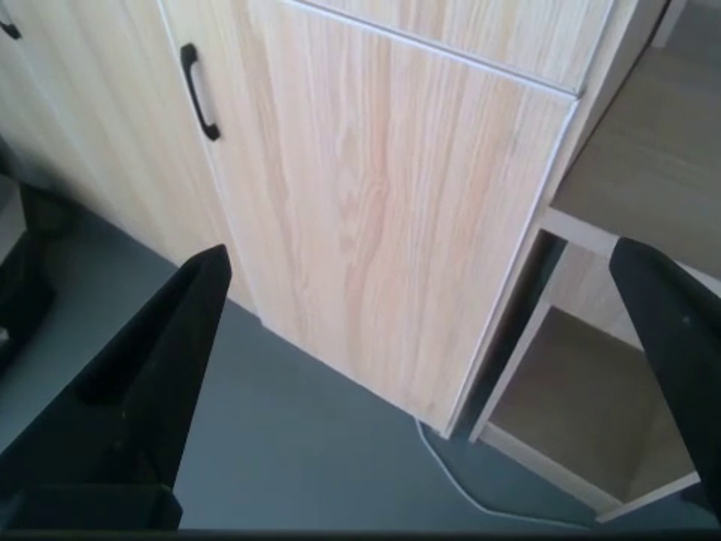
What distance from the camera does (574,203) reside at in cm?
44.4

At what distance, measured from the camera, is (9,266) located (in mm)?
1019

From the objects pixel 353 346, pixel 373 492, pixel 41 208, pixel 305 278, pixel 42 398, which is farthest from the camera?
pixel 41 208

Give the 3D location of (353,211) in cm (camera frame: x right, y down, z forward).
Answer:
(-0.4, -6.9, 59.6)

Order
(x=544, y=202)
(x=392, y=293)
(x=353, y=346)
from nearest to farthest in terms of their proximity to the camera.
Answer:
(x=544, y=202)
(x=392, y=293)
(x=353, y=346)

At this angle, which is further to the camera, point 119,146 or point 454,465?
point 454,465

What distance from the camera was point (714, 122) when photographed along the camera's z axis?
0.509 meters

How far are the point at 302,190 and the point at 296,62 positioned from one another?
0.173 m

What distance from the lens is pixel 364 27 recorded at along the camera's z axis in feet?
1.368

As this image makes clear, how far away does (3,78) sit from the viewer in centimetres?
94.4

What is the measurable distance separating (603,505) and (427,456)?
33.2cm

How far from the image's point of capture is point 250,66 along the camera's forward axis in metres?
0.525

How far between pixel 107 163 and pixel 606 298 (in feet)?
2.844

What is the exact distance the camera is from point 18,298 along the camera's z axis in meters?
1.073

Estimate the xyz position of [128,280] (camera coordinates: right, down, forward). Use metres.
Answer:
(-0.565, 0.027, 1.237)

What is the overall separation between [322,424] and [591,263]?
70.2cm

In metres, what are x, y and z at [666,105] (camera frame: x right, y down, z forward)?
(0.332, -0.177, 0.525)

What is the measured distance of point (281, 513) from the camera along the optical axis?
919 mm

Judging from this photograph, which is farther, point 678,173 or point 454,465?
point 454,465

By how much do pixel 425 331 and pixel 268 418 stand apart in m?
0.485

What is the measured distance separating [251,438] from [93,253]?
2.175ft

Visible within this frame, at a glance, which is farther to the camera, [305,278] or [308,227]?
[305,278]

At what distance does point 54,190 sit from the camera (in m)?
1.252
